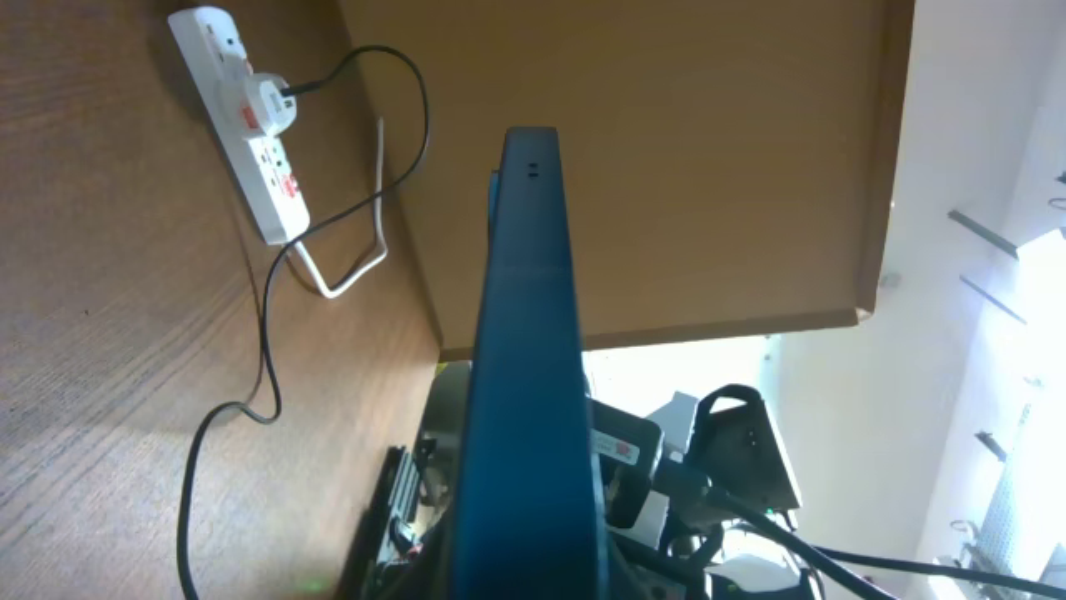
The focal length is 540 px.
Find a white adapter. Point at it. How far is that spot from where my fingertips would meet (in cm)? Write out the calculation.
Where the fingertips would meet: at (528, 492), depth ≈ 9.5 cm
White adapter: at (250, 109), depth ≈ 44.5 cm
Forward = object depth − fingertip depth = 44.5 − 9.5 = 35.0 cm
Right of the fingertips ≈ -23.4 cm
Down from the fingertips ≈ -19.3 cm
Straight-line distance = √(forward² + right² + down²) = √(35.0² + (-23.4)² + (-19.3)²) = 46.3 cm
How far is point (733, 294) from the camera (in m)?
0.971
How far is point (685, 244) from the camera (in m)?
0.928
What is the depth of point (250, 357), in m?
0.474
